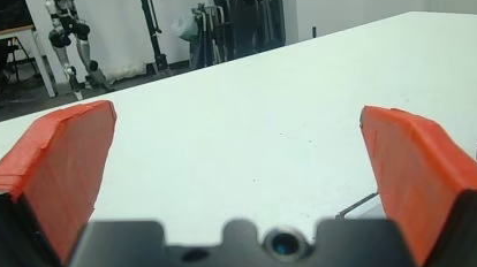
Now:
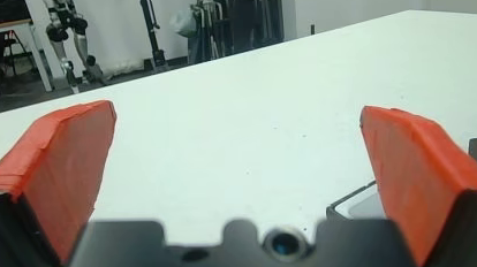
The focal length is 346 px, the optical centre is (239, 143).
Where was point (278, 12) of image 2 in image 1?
[279, 14]
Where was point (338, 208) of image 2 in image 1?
[347, 215]
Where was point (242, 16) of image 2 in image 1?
[244, 20]
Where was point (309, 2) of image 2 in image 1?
[310, 5]
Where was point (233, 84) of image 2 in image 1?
[237, 89]
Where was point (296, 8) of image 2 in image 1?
[298, 11]
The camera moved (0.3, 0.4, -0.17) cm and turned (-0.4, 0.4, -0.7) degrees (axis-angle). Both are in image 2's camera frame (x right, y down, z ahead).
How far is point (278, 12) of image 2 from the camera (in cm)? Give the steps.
Same point in image 1: (279, 14)
Lens distortion: small
With the camera's turn undone = (279, 14) rotated by (0.4, -0.4, 0.7) degrees = (278, 12)
Shift in x = 278 - 278 = 0 px, too small to triangulate
Depth ~ 238.0 cm
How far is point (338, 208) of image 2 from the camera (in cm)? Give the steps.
Same point in image 1: (347, 215)
Lens distortion: small
With the camera's turn undone = (347, 215) rotated by (0.4, -0.4, 0.7) degrees = (343, 214)
Shift in y = 214 - 208 = 6 px, too small to triangulate
Depth ~ 23.1 cm
